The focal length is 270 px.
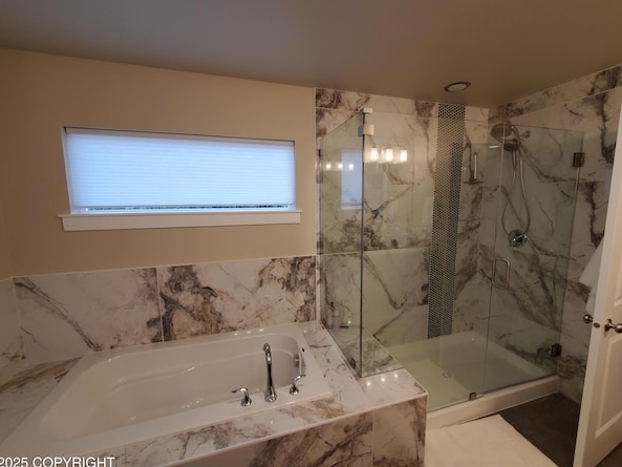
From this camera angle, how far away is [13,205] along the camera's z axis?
5.49 ft

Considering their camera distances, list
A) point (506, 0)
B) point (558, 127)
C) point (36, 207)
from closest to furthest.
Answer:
point (506, 0) → point (36, 207) → point (558, 127)

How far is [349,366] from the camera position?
68.5 inches

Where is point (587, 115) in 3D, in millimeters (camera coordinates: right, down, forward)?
(1953, -827, 1833)

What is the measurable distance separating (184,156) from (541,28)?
2.17 m

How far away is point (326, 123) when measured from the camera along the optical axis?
2.14m

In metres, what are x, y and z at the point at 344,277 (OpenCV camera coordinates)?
(0.26, 0.33, 2.05)

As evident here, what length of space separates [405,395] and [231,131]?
78.6 inches

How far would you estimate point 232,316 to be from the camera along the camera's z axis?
2094 mm

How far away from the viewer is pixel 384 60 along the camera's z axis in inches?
63.6

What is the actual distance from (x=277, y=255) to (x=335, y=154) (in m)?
0.89

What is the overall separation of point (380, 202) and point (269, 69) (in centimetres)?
123

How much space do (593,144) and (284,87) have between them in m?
2.22

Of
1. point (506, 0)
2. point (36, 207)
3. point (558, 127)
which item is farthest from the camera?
point (558, 127)

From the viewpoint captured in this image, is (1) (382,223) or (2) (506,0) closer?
(2) (506,0)

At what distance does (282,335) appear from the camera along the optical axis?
2069 millimetres

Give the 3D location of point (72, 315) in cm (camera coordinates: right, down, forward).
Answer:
(-154, 53, 182)

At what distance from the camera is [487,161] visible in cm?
246

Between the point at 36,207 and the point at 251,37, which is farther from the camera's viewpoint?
the point at 36,207

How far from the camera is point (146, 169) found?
1.88 metres

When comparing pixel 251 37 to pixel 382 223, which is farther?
pixel 382 223

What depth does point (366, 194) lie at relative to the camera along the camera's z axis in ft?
6.49

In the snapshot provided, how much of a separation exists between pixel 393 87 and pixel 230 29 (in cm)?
125
